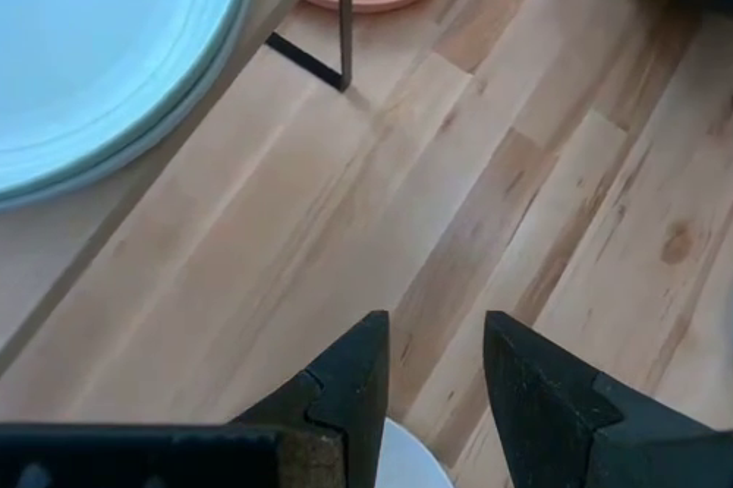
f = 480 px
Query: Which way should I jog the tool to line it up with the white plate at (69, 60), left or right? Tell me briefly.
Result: left
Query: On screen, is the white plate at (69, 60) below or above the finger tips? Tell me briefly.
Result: In the photo, the white plate at (69, 60) is above the finger tips.
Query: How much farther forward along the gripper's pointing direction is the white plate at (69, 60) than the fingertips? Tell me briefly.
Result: Roughly 0.087 metres.
